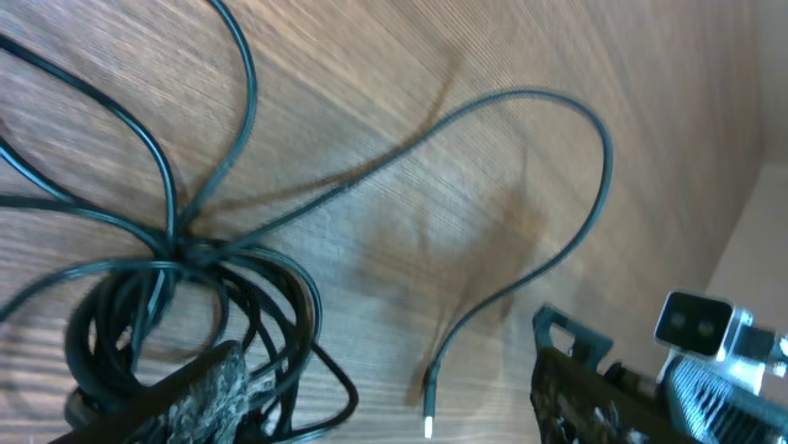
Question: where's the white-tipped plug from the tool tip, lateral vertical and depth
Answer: Right: 0.024 m, then down: 0.178 m, then forward: 0.123 m.

